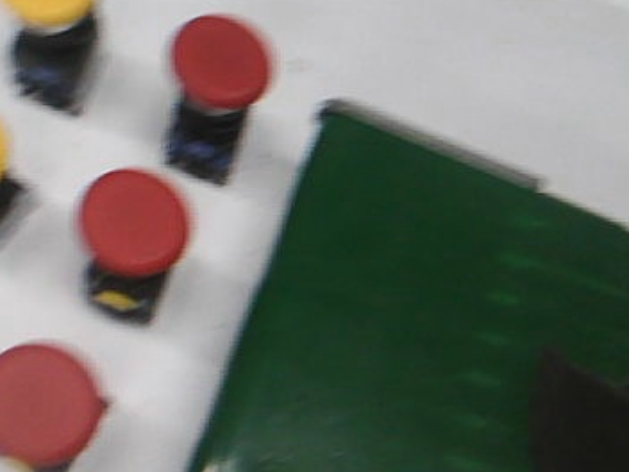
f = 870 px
### How much jaw opening does the red button seen at x=220, y=58 require?
3cm.

### What's the camera depth reading for the red button seen at x=220, y=58?
31cm.

